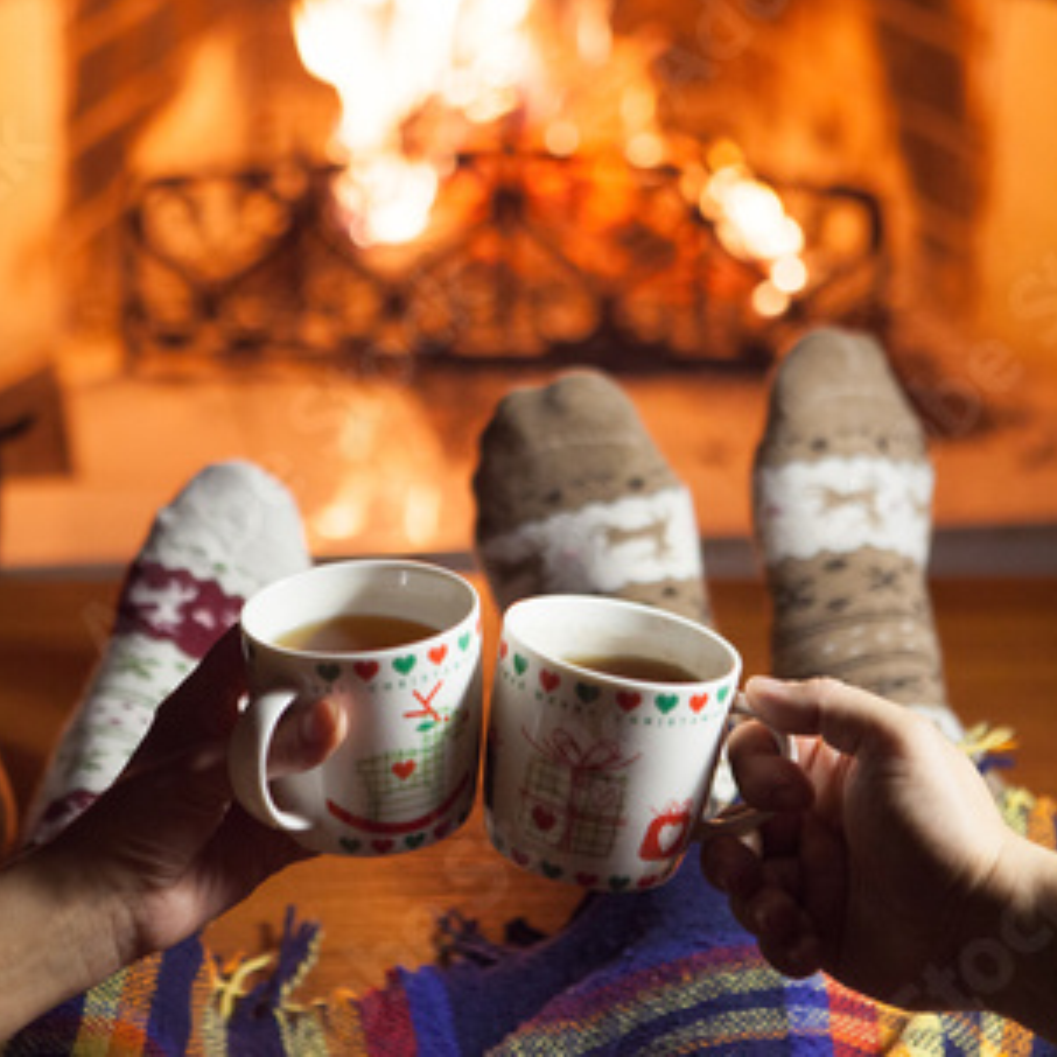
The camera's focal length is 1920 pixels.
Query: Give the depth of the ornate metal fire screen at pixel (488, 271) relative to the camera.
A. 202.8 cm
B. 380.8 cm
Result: A
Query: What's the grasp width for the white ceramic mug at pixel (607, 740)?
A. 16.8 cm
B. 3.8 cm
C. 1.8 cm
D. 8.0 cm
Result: D
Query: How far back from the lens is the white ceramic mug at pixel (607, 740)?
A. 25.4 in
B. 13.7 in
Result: A
